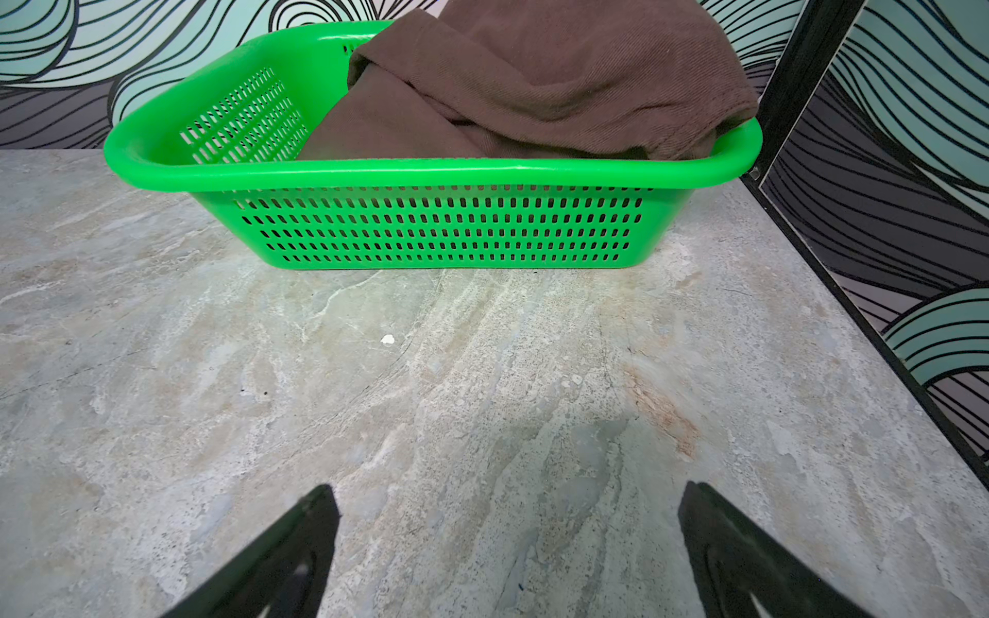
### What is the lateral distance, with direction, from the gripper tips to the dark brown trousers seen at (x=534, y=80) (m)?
right: 0.020

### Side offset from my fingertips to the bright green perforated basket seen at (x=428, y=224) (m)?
left: 0.046

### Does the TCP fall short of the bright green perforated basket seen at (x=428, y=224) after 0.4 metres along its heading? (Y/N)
N

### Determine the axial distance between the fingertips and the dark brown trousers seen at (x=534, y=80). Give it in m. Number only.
0.190

